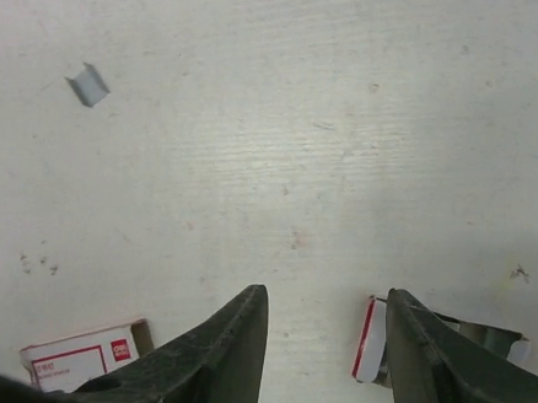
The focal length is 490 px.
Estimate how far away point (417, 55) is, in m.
0.214
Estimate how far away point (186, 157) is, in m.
0.233
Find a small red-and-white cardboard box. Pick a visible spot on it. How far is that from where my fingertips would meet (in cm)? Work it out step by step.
Where the fingertips would meet: at (325, 299), depth ≈ 14.9 cm
Small red-and-white cardboard box: at (60, 365), depth ≈ 23.8 cm
Forward = object depth − fingertip depth = 23.8 − 14.9 = 8.9 cm
Right of the fingertips ≈ -13.4 cm
Down from the fingertips ≈ 4.5 cm
Total distance = √(forward² + right² + down²) = √(8.9² + (-13.4)² + 4.5²) = 16.7 cm
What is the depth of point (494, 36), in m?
0.209
